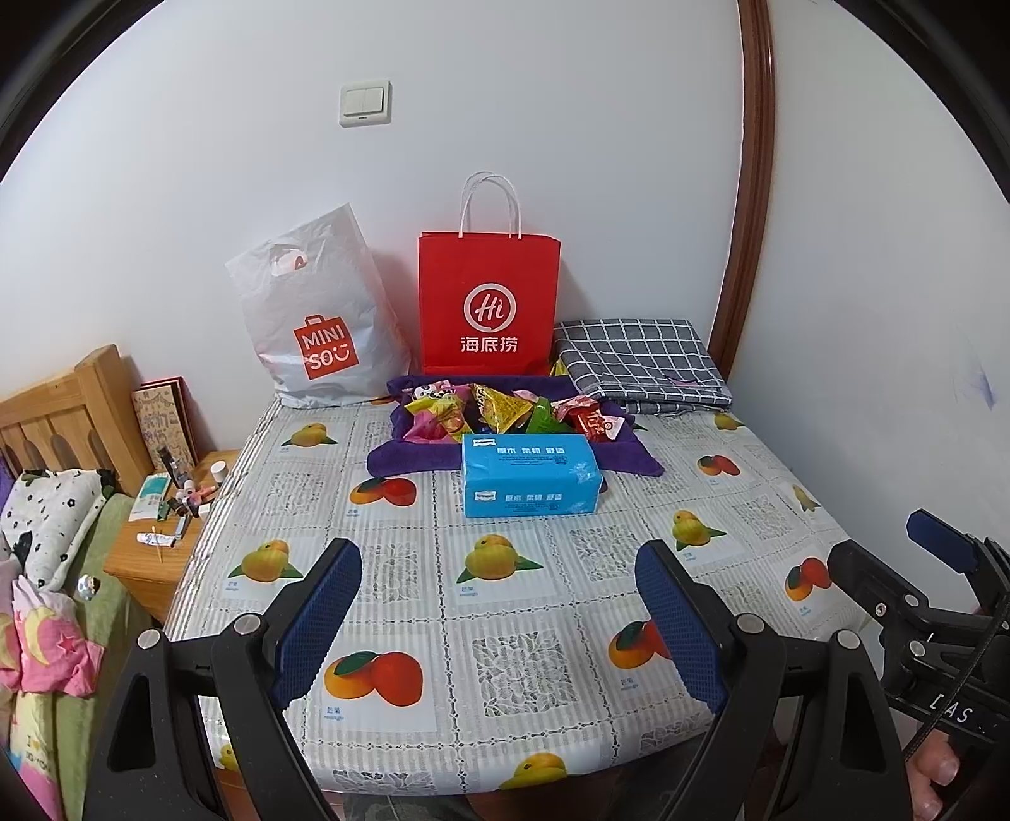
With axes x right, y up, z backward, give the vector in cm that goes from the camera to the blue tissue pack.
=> (1.8, -3.9, -41.4)
